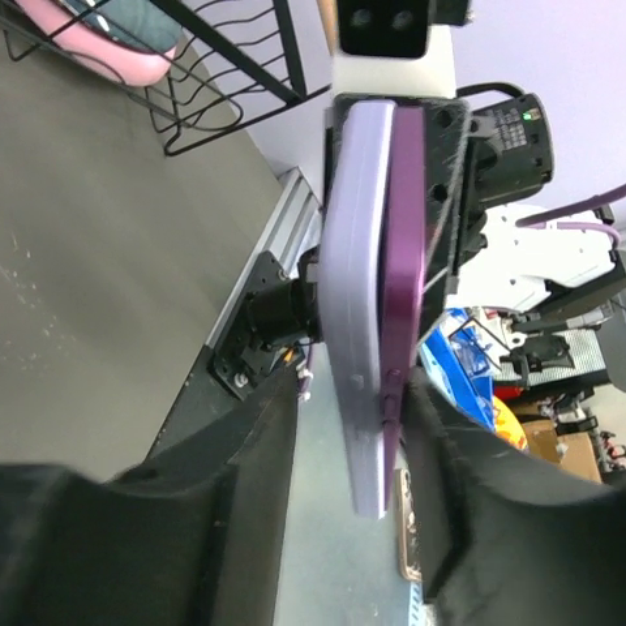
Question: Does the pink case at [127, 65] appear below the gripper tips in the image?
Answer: no

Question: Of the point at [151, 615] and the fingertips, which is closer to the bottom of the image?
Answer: the point at [151, 615]

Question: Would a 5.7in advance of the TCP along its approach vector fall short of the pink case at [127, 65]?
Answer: yes

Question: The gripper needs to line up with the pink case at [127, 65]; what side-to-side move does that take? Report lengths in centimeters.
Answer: 19.0 to the left

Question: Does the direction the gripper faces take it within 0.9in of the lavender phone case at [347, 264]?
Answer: no

